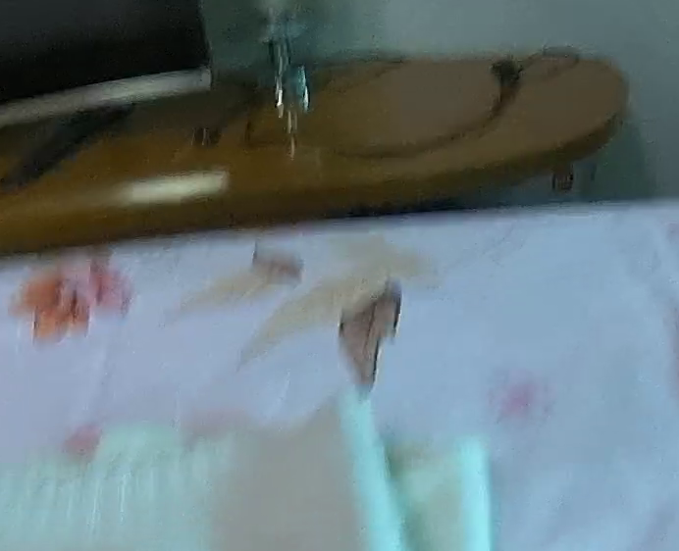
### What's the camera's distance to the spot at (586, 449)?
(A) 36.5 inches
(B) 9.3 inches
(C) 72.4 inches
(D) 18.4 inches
(B) 9.3 inches

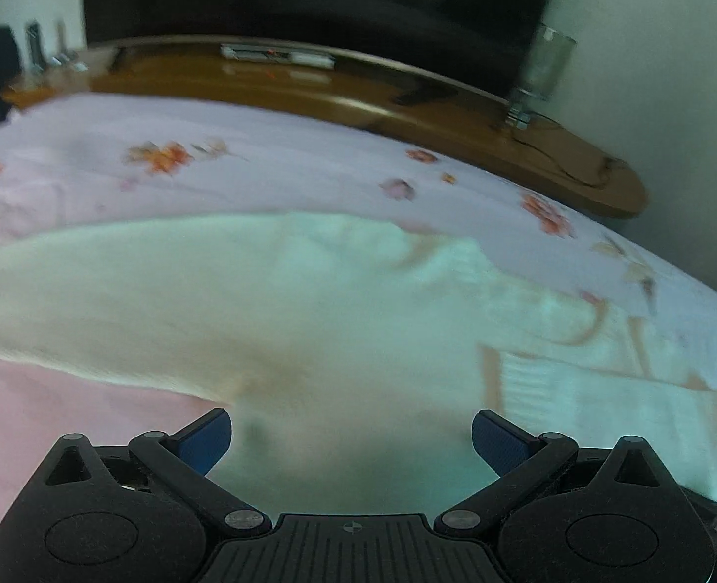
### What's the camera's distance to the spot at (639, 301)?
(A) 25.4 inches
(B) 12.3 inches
(B) 12.3 inches

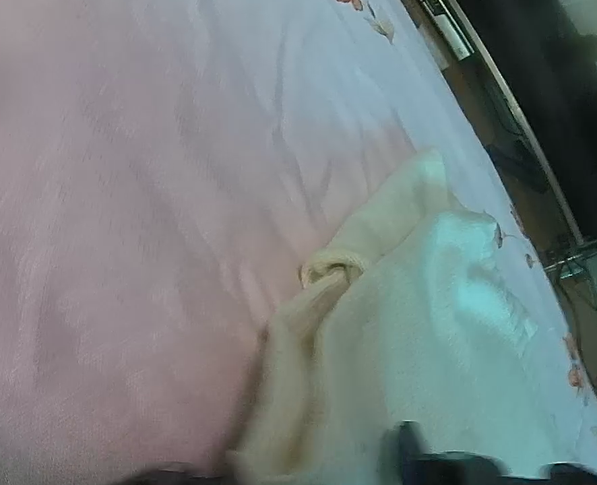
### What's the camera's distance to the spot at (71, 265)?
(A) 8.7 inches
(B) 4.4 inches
(B) 4.4 inches

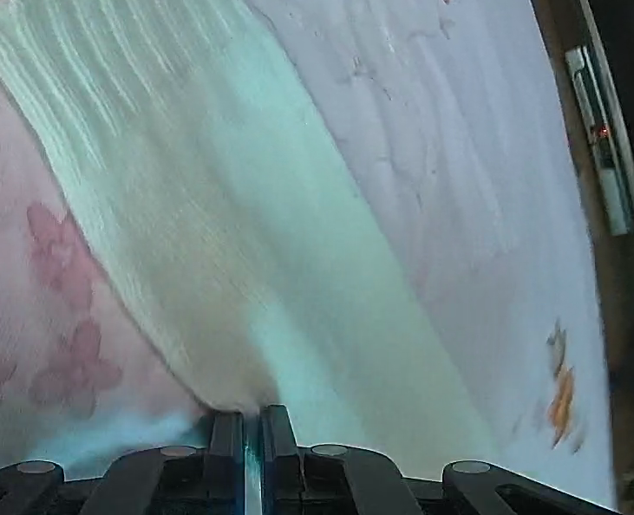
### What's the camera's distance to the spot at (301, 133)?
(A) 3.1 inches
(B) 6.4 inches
(B) 6.4 inches

